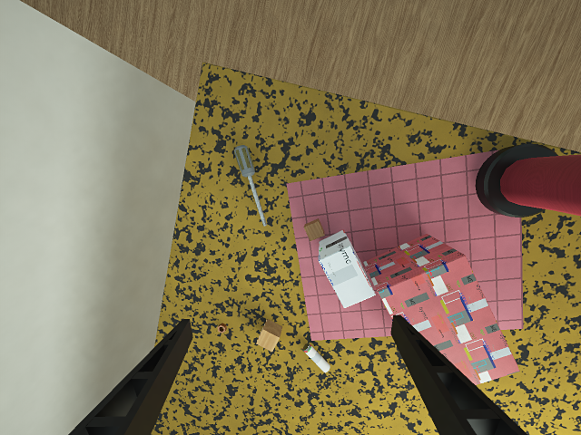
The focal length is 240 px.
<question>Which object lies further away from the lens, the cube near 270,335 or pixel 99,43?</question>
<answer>Pixel 99,43</answer>
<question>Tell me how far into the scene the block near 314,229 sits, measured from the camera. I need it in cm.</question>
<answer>33.8 cm</answer>
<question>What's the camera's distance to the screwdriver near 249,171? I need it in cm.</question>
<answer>34.0 cm</answer>
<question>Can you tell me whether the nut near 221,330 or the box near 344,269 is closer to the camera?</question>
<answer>The box</answer>
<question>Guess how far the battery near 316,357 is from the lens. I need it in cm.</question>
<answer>38.3 cm</answer>
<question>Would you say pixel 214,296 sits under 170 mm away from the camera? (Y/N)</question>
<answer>N</answer>
